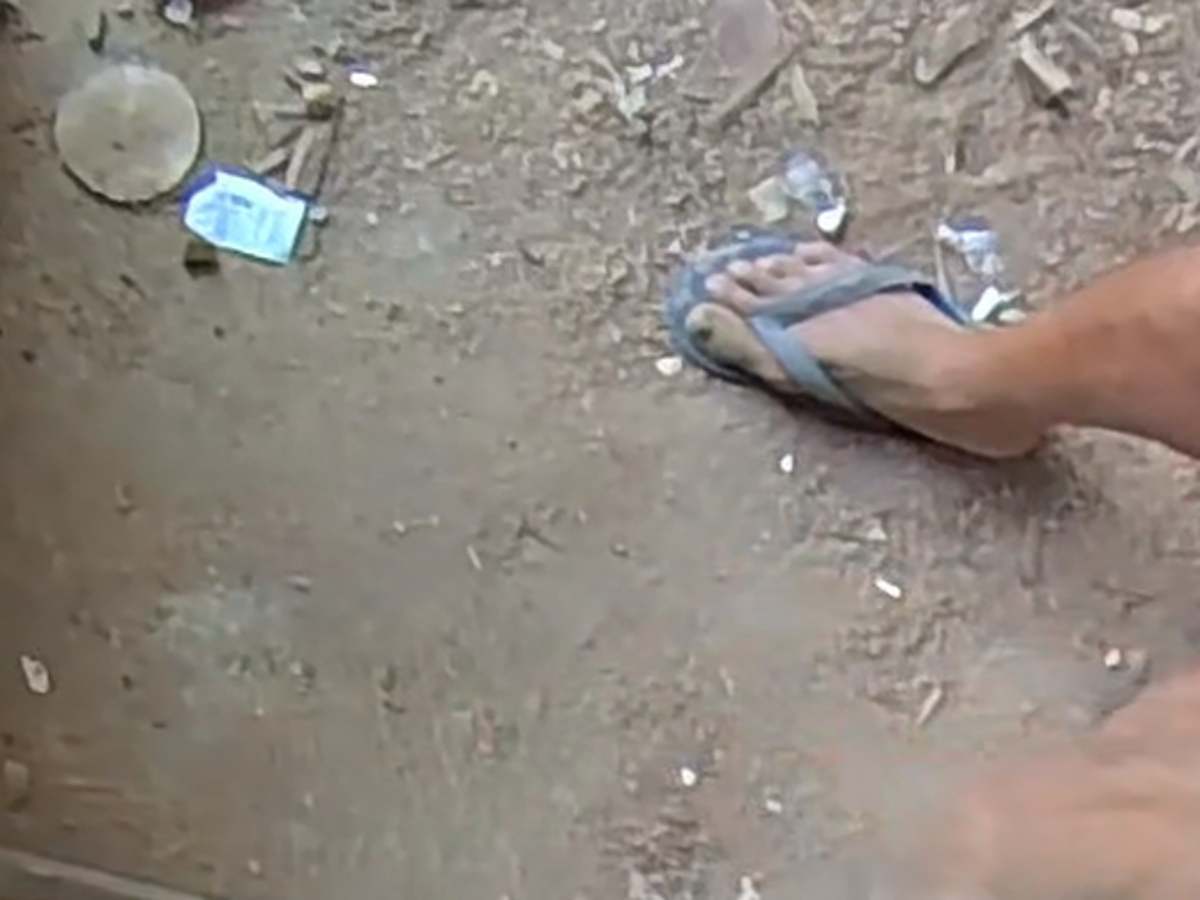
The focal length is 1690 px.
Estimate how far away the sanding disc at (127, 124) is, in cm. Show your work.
Endpoints: (52, 133), (203, 133)
Actual span ≈ 10.1 cm
Span in the image = 203 − 52 = 151 px
Distance = focal length × actual span / span in the image = 1690 × 10.1 / 151 = 113.0 cm
